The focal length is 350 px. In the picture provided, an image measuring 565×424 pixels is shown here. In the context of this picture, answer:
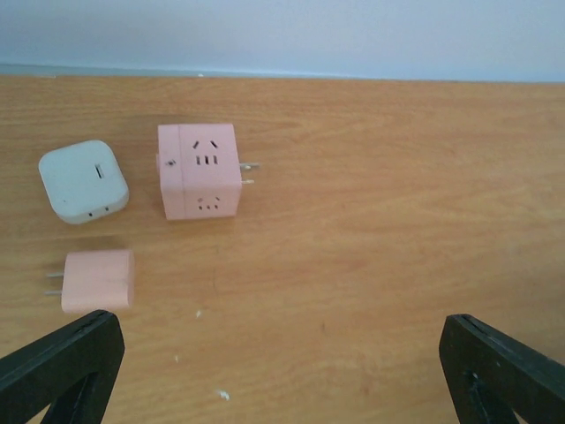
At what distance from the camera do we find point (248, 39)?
366 mm

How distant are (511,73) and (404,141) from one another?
238 millimetres

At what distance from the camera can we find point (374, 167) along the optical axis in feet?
1.21

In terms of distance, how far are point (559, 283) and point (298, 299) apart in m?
0.28

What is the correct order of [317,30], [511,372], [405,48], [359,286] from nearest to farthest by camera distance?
1. [511,372]
2. [359,286]
3. [317,30]
4. [405,48]

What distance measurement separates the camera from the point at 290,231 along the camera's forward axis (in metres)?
0.32

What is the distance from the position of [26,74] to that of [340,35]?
324mm

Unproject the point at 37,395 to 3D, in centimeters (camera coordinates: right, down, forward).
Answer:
(-4.5, 3.5, 6.4)

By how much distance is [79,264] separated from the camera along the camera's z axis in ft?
0.79

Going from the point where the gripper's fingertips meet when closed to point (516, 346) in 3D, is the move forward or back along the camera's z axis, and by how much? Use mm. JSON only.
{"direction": "back", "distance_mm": 21}

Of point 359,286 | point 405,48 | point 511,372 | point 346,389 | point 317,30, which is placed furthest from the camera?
point 405,48

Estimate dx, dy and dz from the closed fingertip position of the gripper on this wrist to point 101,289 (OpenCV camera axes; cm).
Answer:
(-12.3, 2.1, 14.1)

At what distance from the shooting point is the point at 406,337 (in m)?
0.29

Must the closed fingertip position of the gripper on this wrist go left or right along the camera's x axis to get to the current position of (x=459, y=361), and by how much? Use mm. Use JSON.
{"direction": "right", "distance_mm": 44}

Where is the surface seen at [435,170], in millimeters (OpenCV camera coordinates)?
(174, -44, 385)

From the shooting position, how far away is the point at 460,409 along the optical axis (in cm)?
8.4

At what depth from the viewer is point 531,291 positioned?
1.118 feet

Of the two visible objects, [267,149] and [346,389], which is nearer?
[346,389]

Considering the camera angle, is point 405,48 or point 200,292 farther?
point 405,48

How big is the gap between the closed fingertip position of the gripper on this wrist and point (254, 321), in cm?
18.8

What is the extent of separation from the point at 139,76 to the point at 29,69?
105 mm

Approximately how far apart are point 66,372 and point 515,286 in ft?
1.27

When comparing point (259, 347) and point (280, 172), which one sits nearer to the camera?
point (259, 347)

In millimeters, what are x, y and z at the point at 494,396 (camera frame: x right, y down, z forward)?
(48, 42, 77)

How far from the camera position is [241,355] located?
0.857ft

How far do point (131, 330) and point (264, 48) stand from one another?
0.31 meters

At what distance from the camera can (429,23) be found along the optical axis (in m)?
0.39
